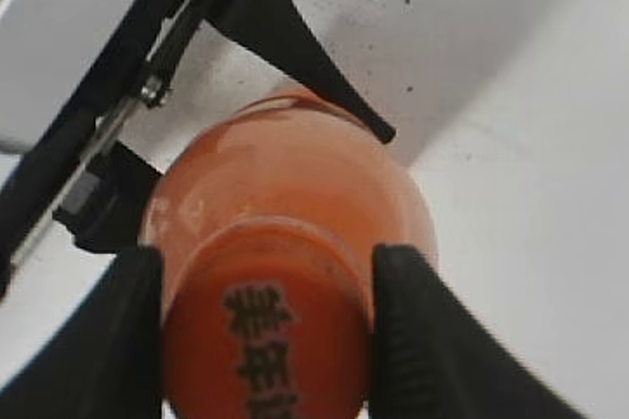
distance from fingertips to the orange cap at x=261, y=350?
around 1.1 cm
